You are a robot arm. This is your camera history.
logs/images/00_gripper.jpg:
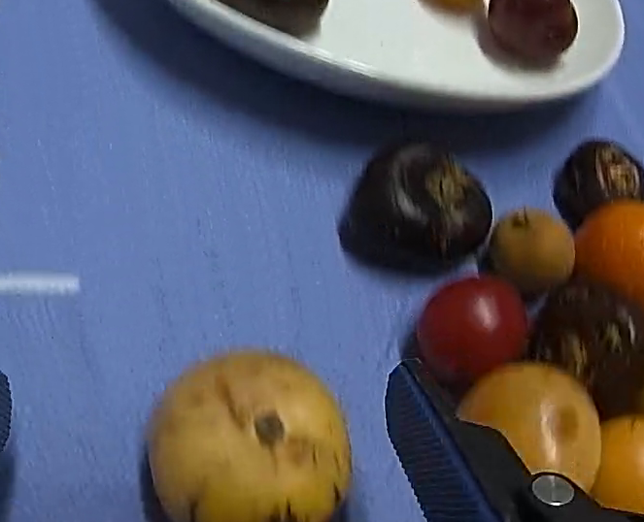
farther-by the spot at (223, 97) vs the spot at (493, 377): 5.8 centimeters
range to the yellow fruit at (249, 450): 11.4 centimeters
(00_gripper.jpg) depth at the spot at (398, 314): 17.9 centimeters
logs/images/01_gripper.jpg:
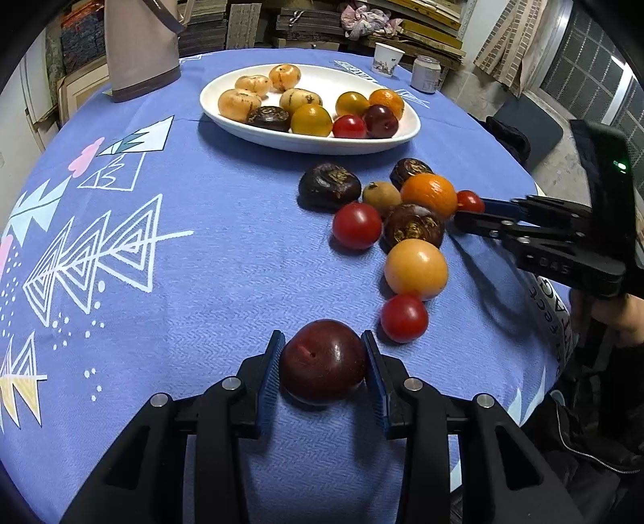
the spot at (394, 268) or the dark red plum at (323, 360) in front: the dark red plum at (323, 360)
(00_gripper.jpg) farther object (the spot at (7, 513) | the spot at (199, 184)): the spot at (199, 184)
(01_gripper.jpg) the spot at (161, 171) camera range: 17.6 centimeters
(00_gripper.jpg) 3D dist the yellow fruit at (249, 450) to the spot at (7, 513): 6.6 centimeters
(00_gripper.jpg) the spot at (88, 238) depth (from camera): 16.3 centimeters
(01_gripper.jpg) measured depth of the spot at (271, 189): 18.2 centimeters
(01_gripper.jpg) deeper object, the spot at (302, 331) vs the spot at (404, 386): the spot at (302, 331)
